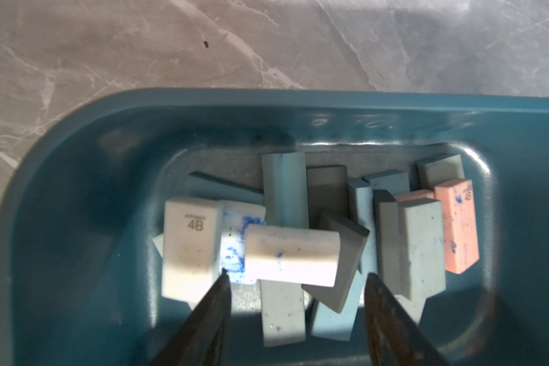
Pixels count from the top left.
Operator: If you faced the camera, which of your ears, right or left, would be nearer to the pink eraser at (454, 191)?
Robot: left
Operator: If you cropped inward from the left edge of this photo, which would be cut off first, the pink eraser at (454, 191) or the white eraser at (291, 255)?
Robot: the white eraser
Operator: Once the picture is rotated 180 degrees, which would have the larger top-origin y pixel value, the white eraser at (291, 255) or the pink eraser at (454, 191)?
Robot: the pink eraser
